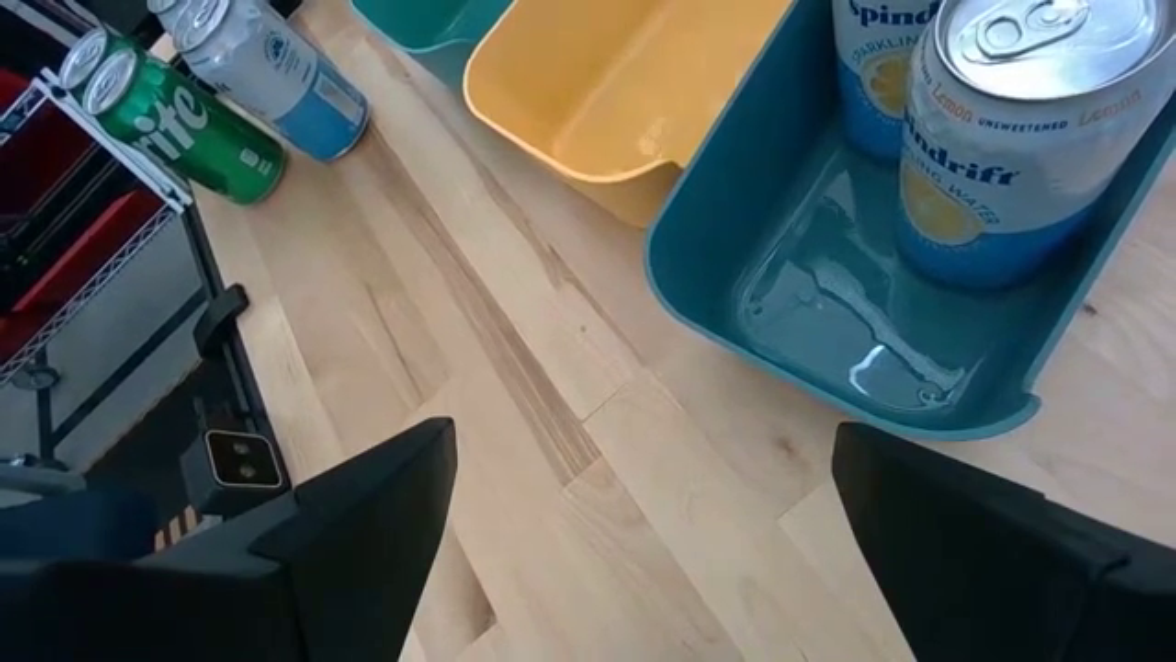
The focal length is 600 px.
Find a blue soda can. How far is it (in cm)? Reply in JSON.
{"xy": [247, 54], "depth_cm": 38.2}
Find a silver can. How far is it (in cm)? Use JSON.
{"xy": [1042, 74], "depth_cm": 15.6}
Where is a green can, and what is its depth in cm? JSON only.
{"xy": [149, 103], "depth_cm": 40.5}
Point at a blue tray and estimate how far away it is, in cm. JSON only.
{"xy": [781, 274], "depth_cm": 29.1}
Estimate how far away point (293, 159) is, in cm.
50.1
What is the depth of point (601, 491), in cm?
29.9
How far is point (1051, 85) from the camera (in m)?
0.155
